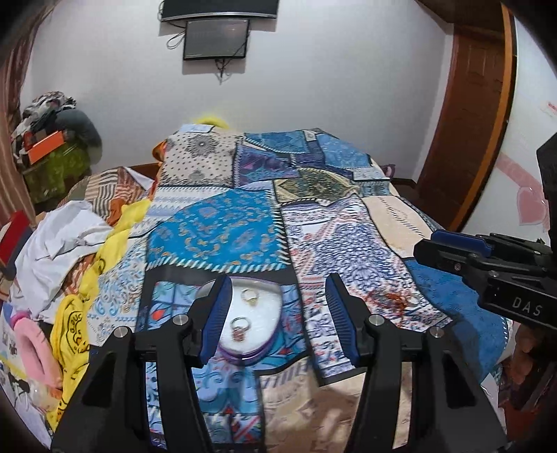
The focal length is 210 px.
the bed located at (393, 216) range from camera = 41.8 centimetres
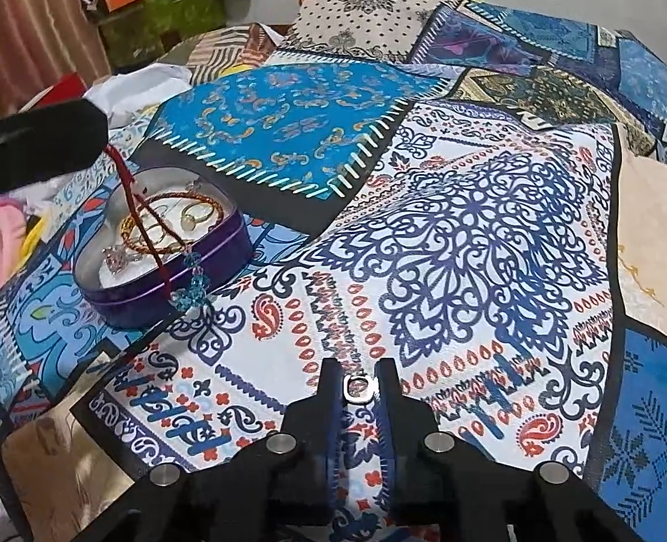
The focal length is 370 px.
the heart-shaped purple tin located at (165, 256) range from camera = 18.1 centimetres
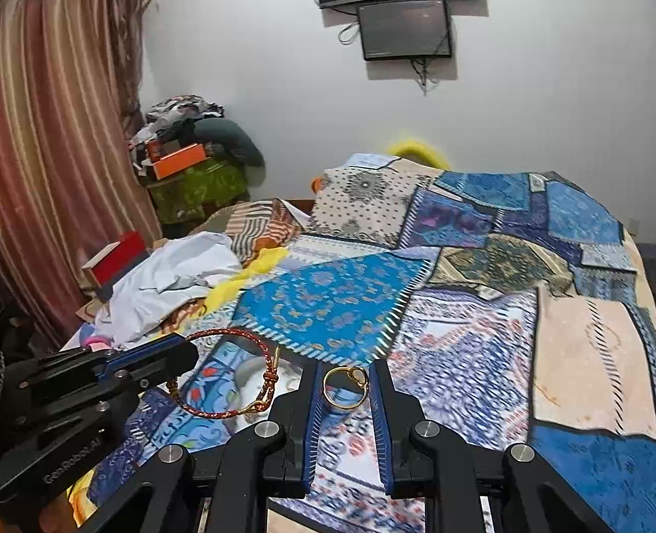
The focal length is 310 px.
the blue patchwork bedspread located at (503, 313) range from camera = 29.1 centimetres
